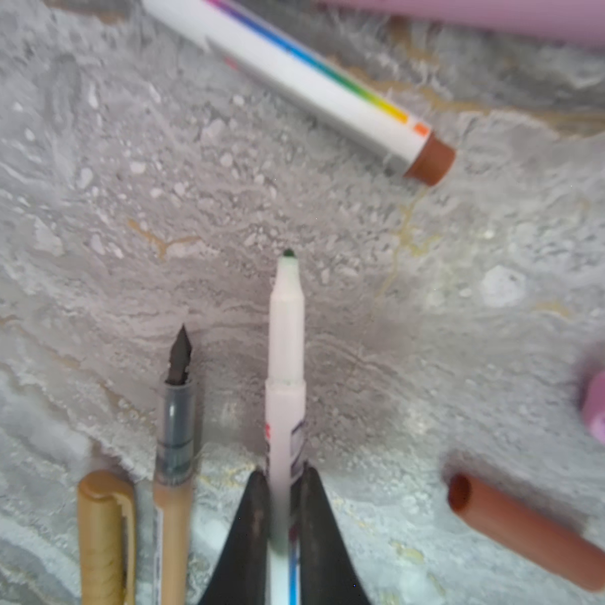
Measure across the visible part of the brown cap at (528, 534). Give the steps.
Actual size ~ 1.2 cm
Opposite edges: (518, 554), (541, 513)
Size in pixels = sqrt((541 - 518)**2 + (554 - 513)**2) = 47 px
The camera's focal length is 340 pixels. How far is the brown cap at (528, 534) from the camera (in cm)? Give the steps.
Depth = focal length * actual size / size in pixels = 340 * 1.2 / 47 = 8.7 cm
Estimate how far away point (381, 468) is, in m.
0.102
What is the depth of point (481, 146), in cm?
8.0
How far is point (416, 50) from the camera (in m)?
0.077
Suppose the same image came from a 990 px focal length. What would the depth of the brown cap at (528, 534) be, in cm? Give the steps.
Depth = focal length * actual size / size in pixels = 990 * 1.2 / 47 = 25.3 cm
